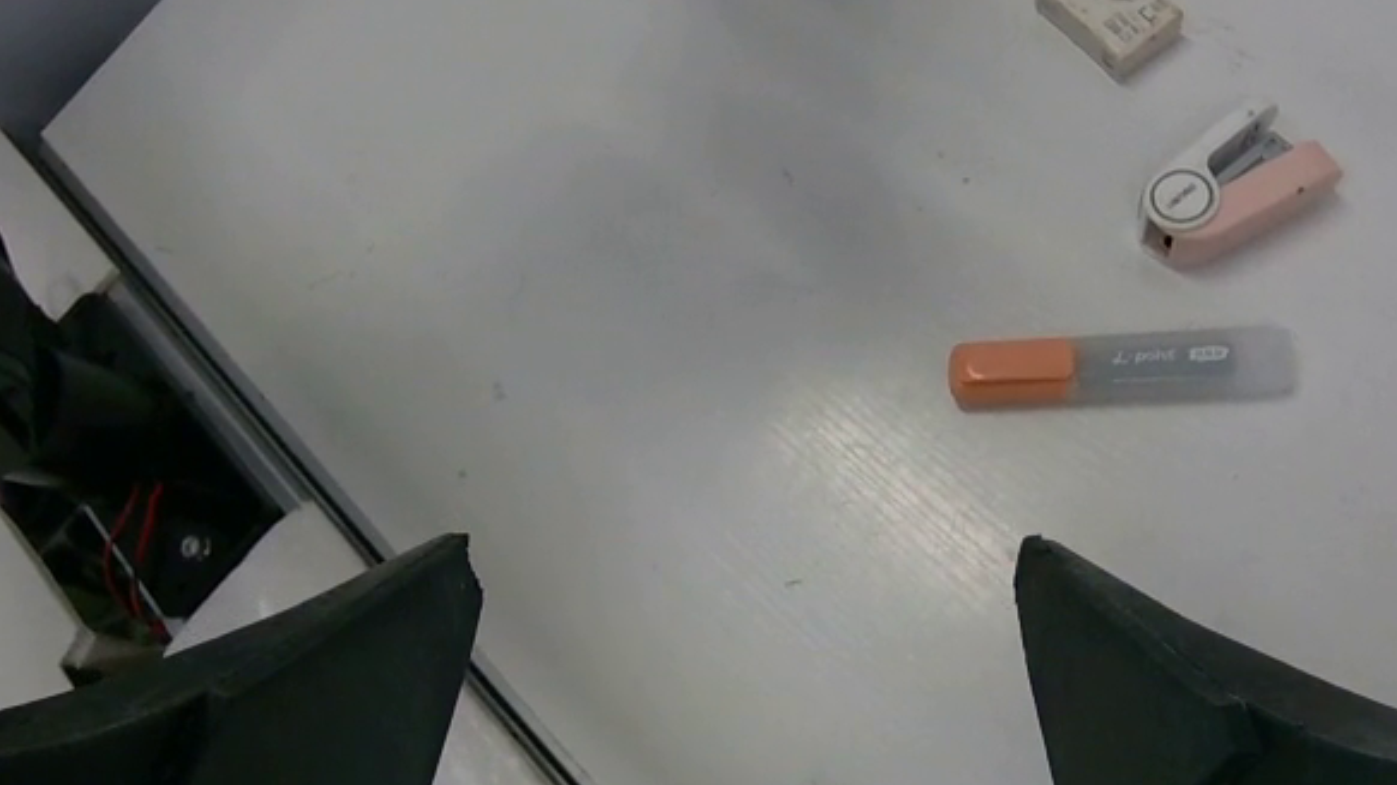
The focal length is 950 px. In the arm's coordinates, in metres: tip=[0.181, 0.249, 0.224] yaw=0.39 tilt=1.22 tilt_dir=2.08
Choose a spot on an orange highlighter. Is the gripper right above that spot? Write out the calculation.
Orange highlighter: pixel (1242, 361)
Where the gripper would land: (940, 673)
Offset right in the image ~ 0.112 m
Offset up in the image ~ 0.102 m
Image right, in the arm's axes = (cos(yaw), sin(yaw)) = (cos(0.39), sin(0.39)) = (0.925, 0.380)
Image up, in the arm's axes = (-sin(yaw), cos(yaw)) = (-0.380, 0.925)
Move = offset right * image right + offset up * image up = 0.112 * (0.925, 0.380) + 0.102 * (-0.380, 0.925) = (0.065, 0.137) m
New position = tip + move = (0.181, 0.249) + (0.065, 0.137) = (0.246, 0.386) m
Distance to move = sqrt(0.065**2 + 0.137**2) = 0.152 m
Lined up (within 0.02 m)? 0.152 >= 0.02, so no
